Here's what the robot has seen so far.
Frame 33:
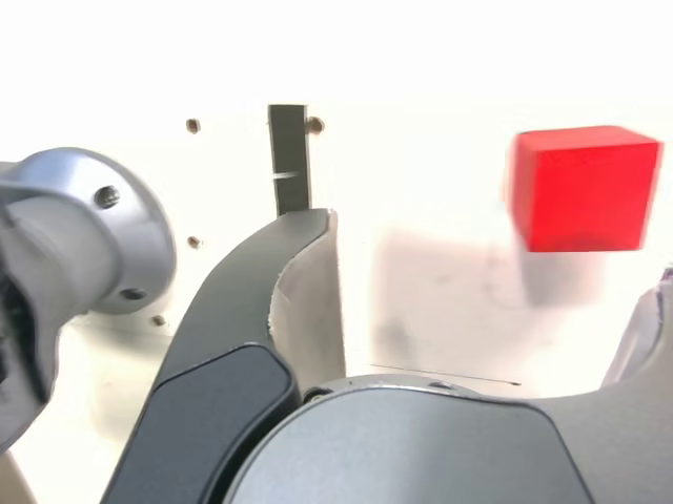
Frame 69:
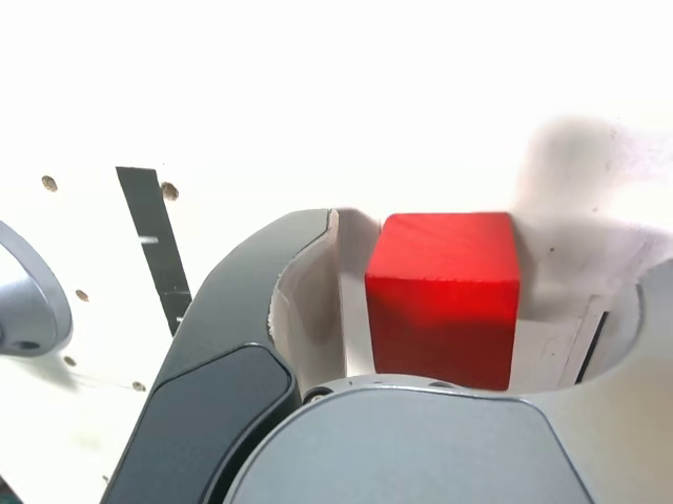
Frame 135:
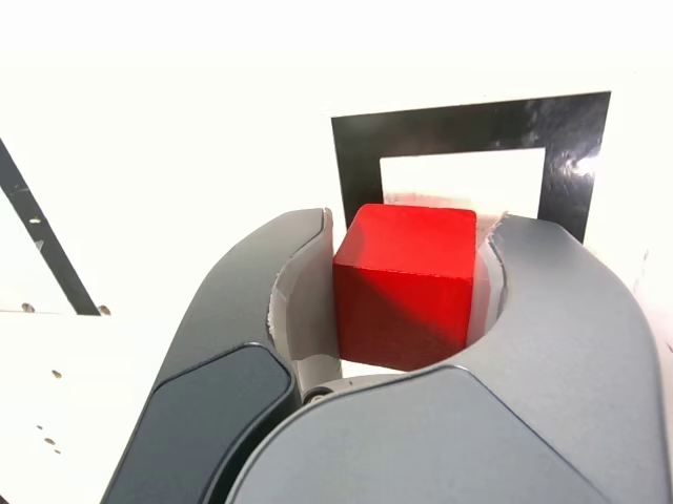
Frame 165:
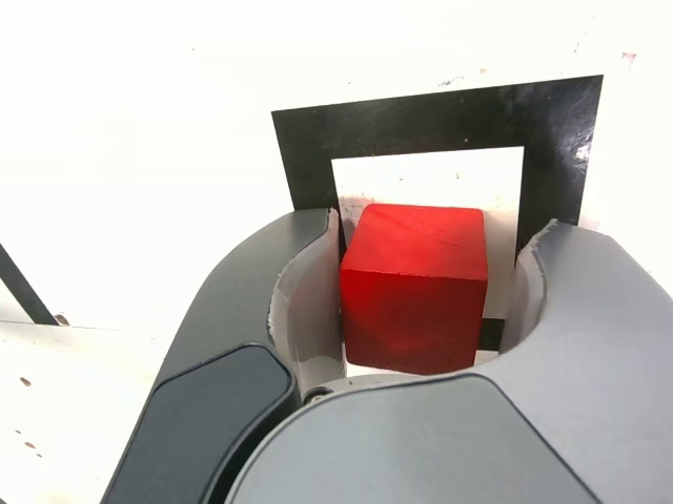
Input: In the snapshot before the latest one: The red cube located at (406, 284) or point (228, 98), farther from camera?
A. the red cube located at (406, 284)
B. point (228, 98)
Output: B
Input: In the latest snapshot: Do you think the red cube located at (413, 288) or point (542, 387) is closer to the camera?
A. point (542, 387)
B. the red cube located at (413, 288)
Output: A
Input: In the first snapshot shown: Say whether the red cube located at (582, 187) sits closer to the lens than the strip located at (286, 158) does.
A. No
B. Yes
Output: B
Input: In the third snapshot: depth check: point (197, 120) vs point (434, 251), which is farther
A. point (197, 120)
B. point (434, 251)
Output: A
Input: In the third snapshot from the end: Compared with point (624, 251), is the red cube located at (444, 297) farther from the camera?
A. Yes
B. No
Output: B
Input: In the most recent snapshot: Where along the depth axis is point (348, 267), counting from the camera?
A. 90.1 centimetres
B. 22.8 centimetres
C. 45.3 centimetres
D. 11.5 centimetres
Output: D
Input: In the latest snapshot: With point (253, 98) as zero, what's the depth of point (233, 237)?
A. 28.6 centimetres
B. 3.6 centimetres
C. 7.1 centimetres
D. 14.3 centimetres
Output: B
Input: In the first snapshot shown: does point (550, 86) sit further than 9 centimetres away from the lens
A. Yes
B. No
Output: A
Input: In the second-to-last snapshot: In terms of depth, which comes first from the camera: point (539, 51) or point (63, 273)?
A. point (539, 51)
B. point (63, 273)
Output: A
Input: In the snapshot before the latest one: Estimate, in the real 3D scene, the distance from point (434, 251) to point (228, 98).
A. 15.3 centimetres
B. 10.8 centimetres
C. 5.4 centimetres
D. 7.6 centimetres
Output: B
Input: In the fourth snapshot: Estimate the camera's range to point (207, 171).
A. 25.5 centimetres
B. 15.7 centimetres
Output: B
